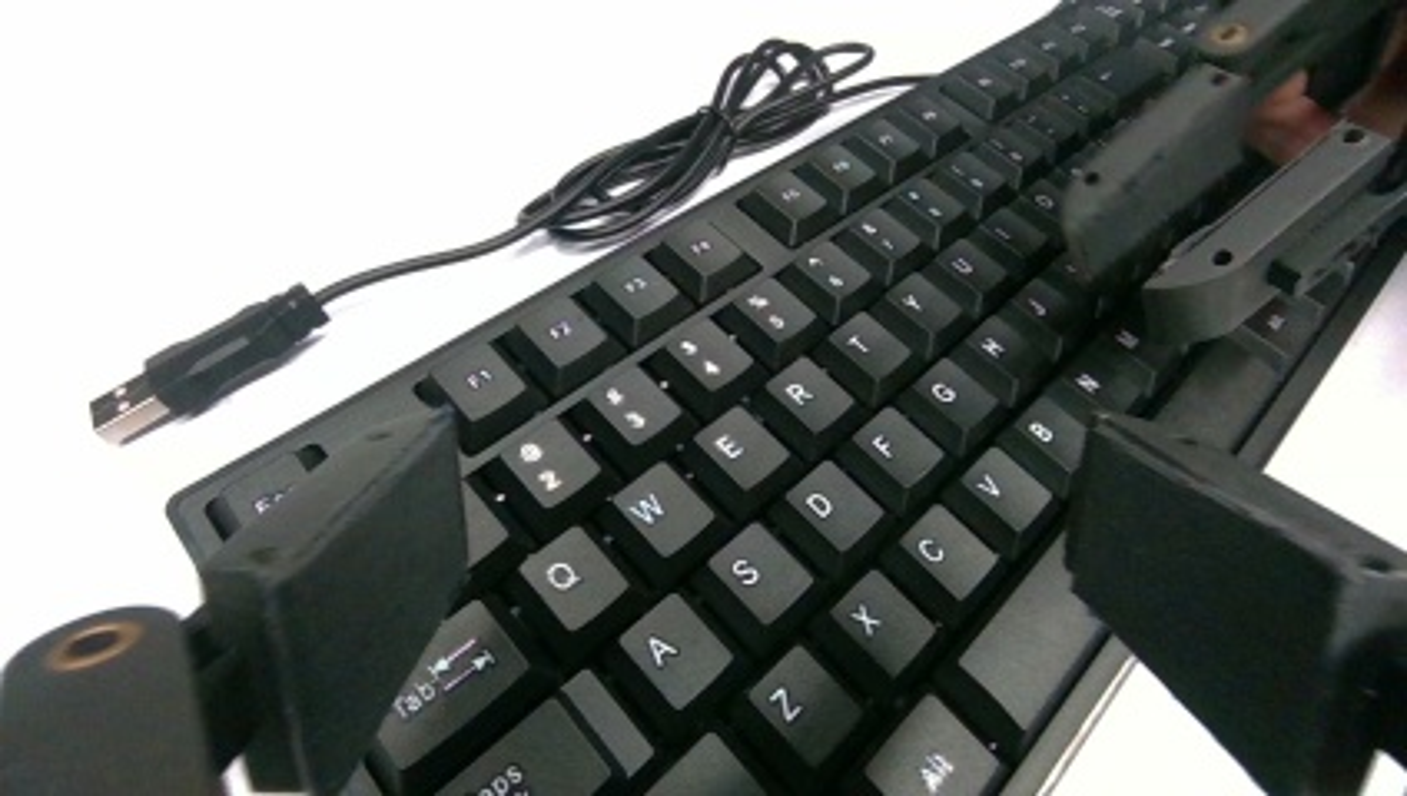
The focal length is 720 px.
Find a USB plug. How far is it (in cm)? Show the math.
Position in the image: (207, 366)
Opposite edges: (193, 338), (221, 395)
Size in pixels = √((221 - 193)² + (395 - 338)²) = 64 px
Actual size ≈ 1.3 cm
Distance = focal length · actual size / size in pixels = 720 · 1.3 / 64 = 14.6 cm
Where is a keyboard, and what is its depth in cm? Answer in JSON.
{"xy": [774, 412], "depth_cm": 14.1}
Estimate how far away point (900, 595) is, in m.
0.122
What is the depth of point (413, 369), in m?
0.138
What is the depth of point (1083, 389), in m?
0.152
